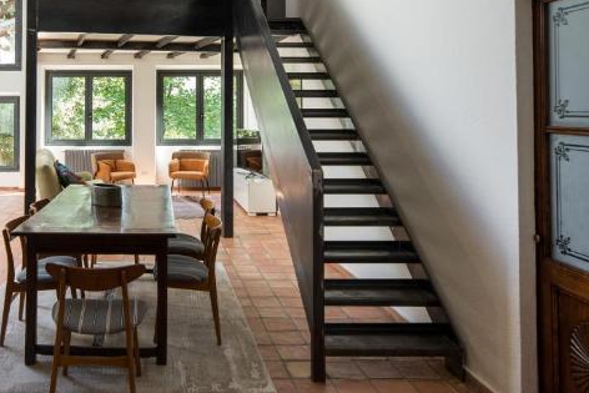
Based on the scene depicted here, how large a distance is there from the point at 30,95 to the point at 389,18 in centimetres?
333

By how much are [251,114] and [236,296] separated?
22.6ft

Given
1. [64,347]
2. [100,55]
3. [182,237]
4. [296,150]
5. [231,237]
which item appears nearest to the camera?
[64,347]

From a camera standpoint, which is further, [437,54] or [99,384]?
[437,54]

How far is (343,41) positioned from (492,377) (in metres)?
3.12

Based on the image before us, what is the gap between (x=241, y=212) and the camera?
8484mm

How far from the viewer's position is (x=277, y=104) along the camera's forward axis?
146 inches

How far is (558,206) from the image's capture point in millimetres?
2808

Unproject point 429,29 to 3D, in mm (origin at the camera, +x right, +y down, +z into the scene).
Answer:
(808, -1059, 3620)

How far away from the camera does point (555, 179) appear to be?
2.81 m

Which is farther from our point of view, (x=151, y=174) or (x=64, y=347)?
(x=151, y=174)

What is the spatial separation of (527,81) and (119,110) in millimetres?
9578

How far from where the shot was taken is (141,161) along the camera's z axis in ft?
36.6

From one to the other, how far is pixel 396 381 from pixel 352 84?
2601mm

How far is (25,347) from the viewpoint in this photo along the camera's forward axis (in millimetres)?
3041

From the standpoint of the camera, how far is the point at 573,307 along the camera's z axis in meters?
2.78

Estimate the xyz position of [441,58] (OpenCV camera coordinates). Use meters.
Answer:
(0.84, -0.85, 3.52)

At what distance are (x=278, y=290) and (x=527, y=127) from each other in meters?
2.54

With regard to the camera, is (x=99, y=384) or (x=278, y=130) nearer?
(x=99, y=384)

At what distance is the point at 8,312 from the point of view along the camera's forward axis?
3256mm

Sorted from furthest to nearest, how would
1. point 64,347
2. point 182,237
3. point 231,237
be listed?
point 231,237 > point 182,237 > point 64,347

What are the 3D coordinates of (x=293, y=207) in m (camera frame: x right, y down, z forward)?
(-0.03, 0.06, 3.51)

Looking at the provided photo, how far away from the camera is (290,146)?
350 centimetres
